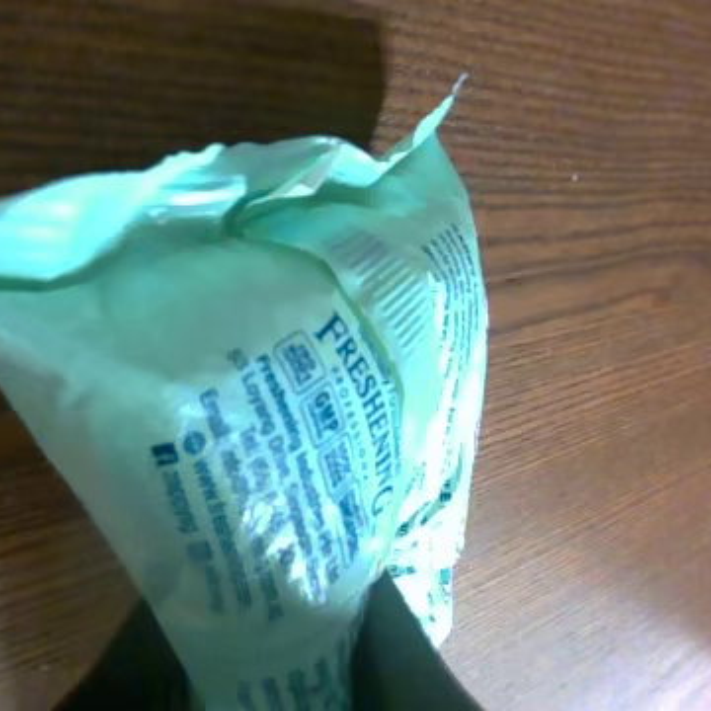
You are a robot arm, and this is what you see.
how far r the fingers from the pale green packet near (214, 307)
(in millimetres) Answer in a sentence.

The gap is 48 mm.

